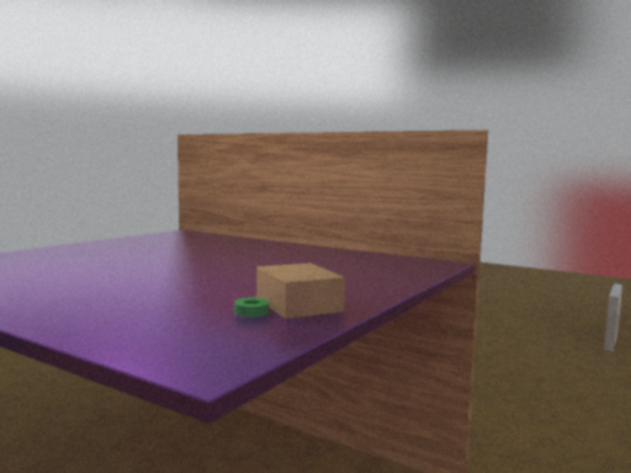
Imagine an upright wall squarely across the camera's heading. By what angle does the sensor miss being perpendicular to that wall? 82 deg
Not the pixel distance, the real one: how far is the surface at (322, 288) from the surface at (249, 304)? 13.4 centimetres
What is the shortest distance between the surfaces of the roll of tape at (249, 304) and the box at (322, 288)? 0.7 centimetres
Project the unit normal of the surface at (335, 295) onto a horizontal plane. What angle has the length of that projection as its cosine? 0 deg
